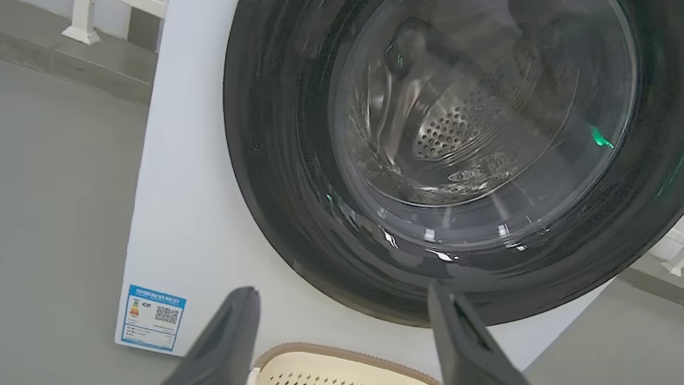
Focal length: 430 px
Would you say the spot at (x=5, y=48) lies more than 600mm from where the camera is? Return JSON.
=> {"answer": true}
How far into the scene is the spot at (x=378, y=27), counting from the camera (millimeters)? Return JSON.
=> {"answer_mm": 383}
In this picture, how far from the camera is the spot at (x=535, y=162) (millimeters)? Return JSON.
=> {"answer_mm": 487}
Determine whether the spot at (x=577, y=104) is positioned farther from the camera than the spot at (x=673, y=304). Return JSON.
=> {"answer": false}
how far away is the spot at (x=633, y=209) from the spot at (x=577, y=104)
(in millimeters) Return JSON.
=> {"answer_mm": 125}
